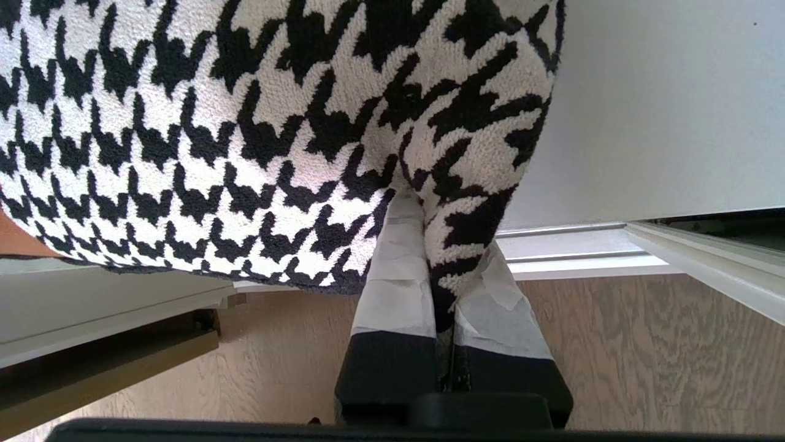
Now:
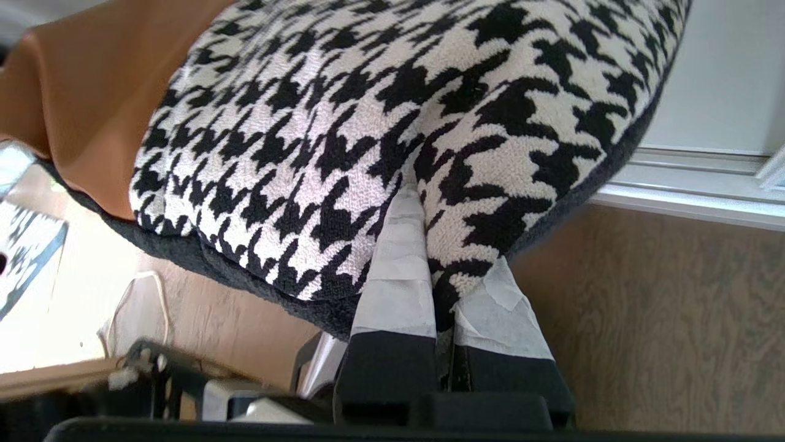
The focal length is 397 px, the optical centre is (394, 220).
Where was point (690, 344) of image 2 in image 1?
[615, 403]
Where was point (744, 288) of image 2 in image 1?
[645, 332]
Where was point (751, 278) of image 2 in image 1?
[649, 320]
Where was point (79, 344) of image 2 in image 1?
out of view
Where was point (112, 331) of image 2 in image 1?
out of view
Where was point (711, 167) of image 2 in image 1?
[580, 226]
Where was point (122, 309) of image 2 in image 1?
out of view
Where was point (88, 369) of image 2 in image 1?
out of view
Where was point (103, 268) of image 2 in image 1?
out of view
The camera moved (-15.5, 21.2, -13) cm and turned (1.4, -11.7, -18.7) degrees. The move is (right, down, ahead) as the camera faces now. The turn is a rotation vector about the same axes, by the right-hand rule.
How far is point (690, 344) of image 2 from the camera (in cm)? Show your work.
In image 1: (615, 403)
Lens distortion: small
Without the rotation = (615, 403) rotated by (-1.4, 11.7, 18.7) degrees = (651, 525)
Disparity in y = 525 − 344 = 181 px
Pixels from centre = 525 − 220 = 305 px
Depth = (focal length × move down − pixels from centre × move ahead) ÷ disparity = (397 × 21.2 − 305 × (-13)) ÷ 181 = (8416.4 − (-3965)) ÷ 181 = 12381.4 ÷ 181 = 68.4 cm
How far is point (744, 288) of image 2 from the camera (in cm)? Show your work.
In image 1: (645, 332)
Lens distortion: small
Without the rotation = (645, 332) rotated by (-1.4, 11.7, 18.7) degrees = (715, 464)
Disparity in y = 464 − 288 = 176 px
Pixels from centre = 464 − 220 = 244 px
Depth = (focal length × move down − pixels from centre × move ahead) ÷ disparity = (397 × 21.2 − 244 × (-13)) ÷ 176 = (8416.4 − (-3172)) ÷ 176 = 11588.4 ÷ 176 = 65.8 cm
